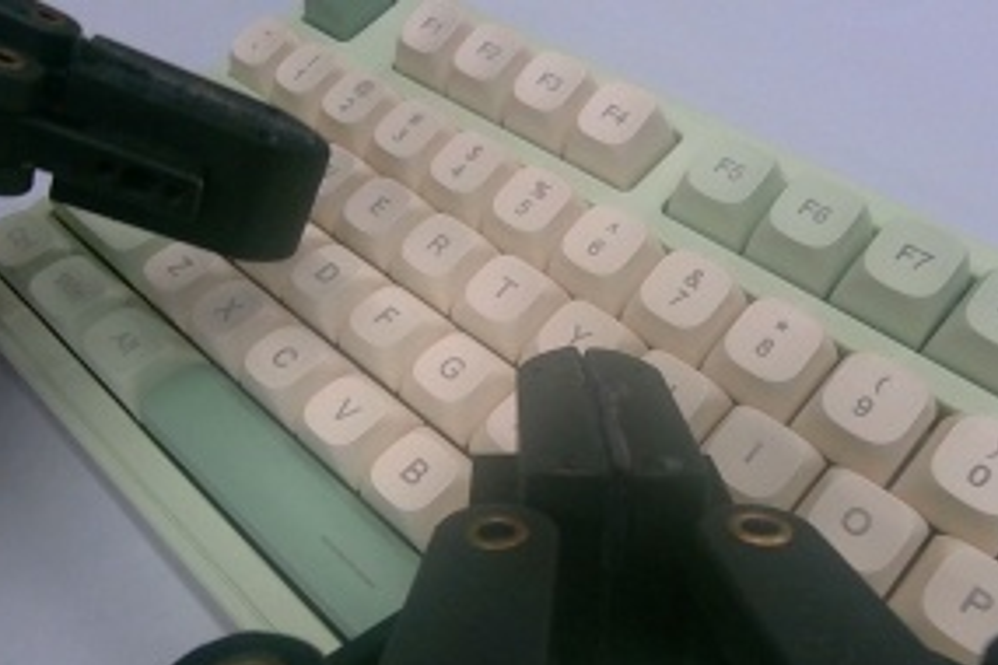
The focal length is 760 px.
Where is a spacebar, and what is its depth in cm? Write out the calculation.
Location: (299, 516)
Opposite edges: (241, 531), (313, 460)
Span in pixels = √((313 - 241)² + (531 - 460)²) = 101 px
True span ≈ 1.7 cm
Depth = focal length · true span / span in pixels = 760 · 1.7 / 101 = 12.8 cm
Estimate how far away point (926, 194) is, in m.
0.19
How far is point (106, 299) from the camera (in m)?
0.16
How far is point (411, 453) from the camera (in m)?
0.13
